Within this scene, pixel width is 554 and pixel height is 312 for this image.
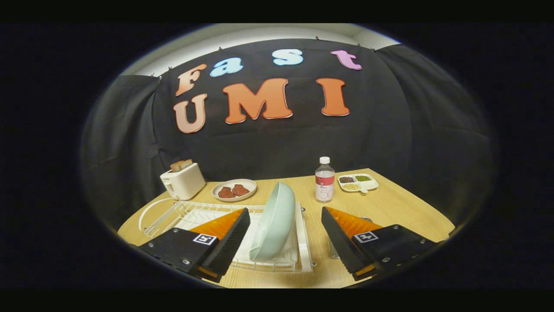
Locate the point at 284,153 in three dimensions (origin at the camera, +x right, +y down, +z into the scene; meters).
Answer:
(0.020, -0.046, 0.656)

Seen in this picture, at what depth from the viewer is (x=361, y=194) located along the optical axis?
16.15 inches

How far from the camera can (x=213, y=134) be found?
0.65 m

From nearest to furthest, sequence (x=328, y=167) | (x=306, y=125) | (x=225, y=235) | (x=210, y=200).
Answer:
(x=225, y=235)
(x=328, y=167)
(x=210, y=200)
(x=306, y=125)

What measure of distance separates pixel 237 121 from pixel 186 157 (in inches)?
15.82

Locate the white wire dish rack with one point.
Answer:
[173, 214]

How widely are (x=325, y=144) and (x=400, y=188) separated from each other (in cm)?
40.4

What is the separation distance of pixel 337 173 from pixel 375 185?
222 mm

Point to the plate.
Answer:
[277,219]

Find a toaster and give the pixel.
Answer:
(182, 181)

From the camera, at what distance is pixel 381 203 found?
332mm

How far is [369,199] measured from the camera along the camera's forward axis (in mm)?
369

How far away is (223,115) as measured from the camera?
616mm

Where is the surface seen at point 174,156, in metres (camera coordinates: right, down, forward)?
(-0.650, -0.039, 0.703)

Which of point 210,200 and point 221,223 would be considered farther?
point 210,200

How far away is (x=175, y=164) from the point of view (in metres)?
0.52

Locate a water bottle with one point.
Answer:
[324,179]

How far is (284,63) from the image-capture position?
0.52 m

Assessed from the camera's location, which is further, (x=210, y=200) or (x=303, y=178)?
(x=303, y=178)

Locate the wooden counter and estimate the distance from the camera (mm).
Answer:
(389, 207), 300 mm

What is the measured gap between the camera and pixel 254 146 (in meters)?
0.65

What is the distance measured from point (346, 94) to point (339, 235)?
0.70 meters
